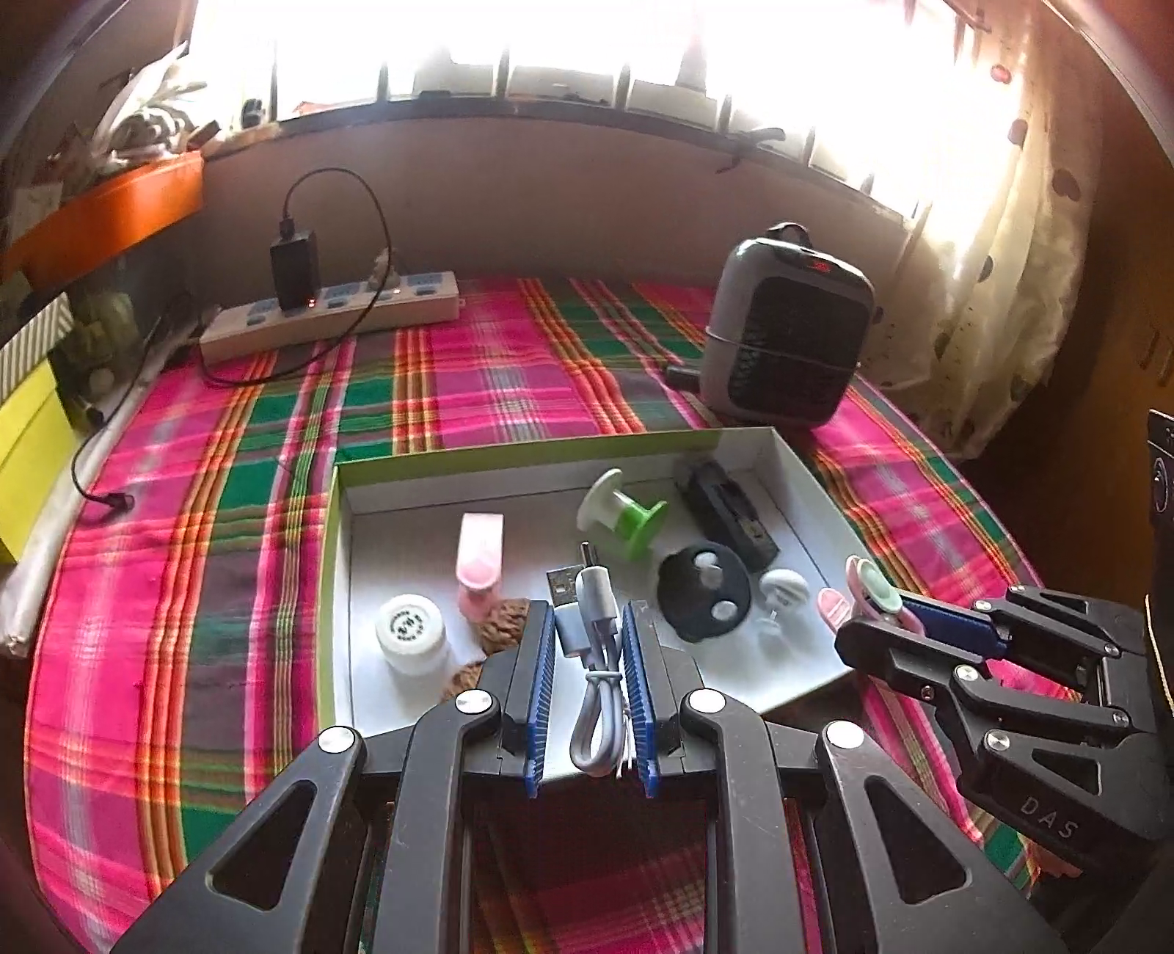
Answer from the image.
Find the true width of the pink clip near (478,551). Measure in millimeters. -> 18
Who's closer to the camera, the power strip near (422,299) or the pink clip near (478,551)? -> pink clip
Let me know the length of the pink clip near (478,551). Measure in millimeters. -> 47
